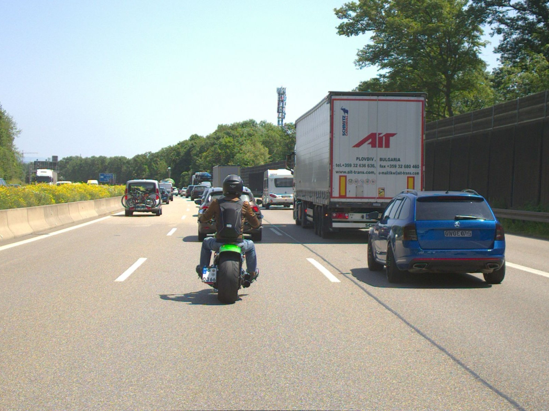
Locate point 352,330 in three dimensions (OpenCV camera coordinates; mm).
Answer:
(832, 1322, 12537)

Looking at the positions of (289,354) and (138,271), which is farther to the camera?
(138,271)

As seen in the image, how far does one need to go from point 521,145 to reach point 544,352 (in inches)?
1466

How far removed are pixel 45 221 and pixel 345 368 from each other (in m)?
29.0

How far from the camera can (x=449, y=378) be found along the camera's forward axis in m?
9.45

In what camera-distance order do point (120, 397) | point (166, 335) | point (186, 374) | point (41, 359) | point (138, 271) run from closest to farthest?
point (120, 397) < point (186, 374) < point (41, 359) < point (166, 335) < point (138, 271)

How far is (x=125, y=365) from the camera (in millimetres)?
10008

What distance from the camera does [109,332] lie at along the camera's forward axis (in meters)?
12.2

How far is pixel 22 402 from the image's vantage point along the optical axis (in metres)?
8.23

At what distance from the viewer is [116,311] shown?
1417 cm

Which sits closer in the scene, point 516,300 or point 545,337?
point 545,337

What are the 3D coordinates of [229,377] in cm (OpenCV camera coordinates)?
(-36, 137, 938)

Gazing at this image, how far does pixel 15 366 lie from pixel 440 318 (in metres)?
5.62

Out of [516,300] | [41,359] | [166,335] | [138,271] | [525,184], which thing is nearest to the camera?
[41,359]

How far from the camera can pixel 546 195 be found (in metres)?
43.4

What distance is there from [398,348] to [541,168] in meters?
34.2

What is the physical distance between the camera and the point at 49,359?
1027 centimetres

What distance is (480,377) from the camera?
31.2 feet

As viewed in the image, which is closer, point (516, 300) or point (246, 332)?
point (246, 332)

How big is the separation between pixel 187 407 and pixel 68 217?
35620mm

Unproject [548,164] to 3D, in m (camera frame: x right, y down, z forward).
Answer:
(10.06, -1.50, 43.28)

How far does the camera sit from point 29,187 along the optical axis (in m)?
40.0

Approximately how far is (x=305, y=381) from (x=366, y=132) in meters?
22.1
